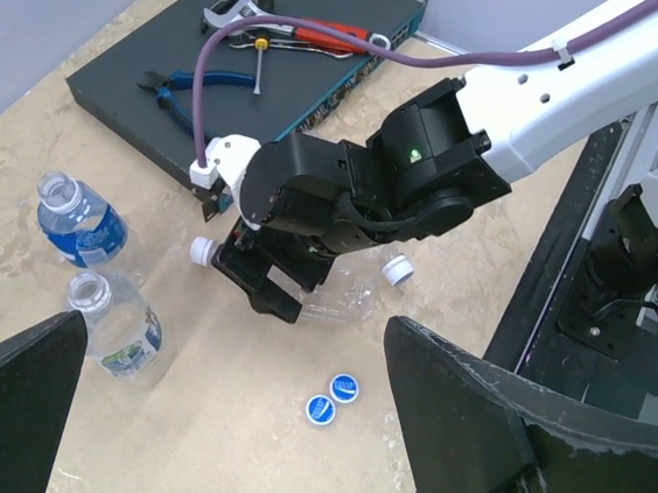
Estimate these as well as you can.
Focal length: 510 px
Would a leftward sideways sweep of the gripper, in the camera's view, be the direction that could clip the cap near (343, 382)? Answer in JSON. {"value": "no"}
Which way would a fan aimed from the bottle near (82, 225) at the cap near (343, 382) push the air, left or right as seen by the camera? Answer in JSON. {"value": "right"}
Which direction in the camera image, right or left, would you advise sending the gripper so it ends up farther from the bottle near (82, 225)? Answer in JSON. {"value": "right"}
